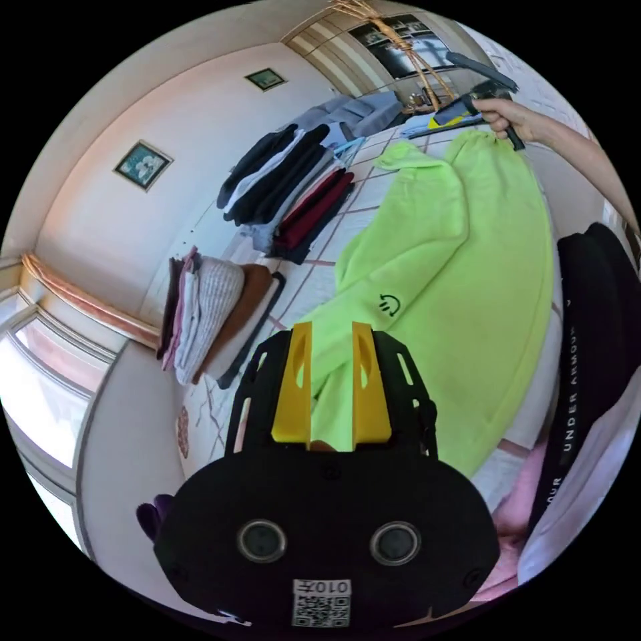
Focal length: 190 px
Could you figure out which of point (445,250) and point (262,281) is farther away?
point (262,281)
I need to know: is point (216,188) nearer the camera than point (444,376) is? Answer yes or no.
No
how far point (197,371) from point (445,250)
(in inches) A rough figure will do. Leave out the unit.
28
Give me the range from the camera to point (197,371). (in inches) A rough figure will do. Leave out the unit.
20
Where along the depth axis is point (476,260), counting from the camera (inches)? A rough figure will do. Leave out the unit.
9
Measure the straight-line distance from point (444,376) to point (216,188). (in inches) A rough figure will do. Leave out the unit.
119
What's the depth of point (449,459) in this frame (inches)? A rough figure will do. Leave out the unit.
7
